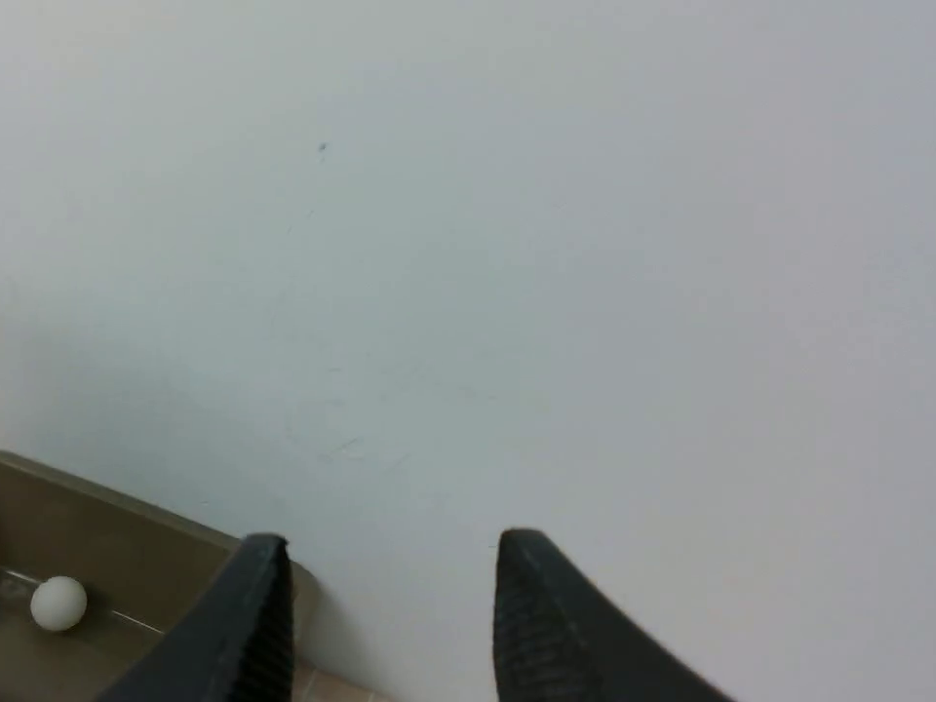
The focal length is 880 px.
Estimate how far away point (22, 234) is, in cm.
62.1
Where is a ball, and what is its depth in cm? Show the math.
Position in the image: (59, 598)
Edges: (34, 591), (82, 615)
Span in the image = √((82 − 34)² + (615 − 591)²) = 54 px
True span ≈ 4.0 cm
Distance = focal length × true span ÷ span in the image = 880 × 4.0 ÷ 54 = 65.2 cm
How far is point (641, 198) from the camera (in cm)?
49.5
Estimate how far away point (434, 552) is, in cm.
64.4
